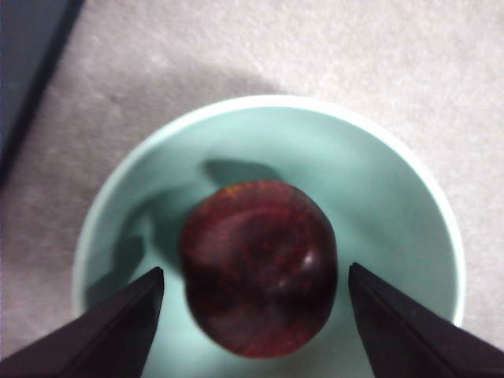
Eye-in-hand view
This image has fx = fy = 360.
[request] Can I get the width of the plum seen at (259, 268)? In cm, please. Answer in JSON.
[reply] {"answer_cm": 4.9}
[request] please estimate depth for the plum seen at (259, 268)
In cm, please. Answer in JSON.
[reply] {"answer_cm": 10.6}
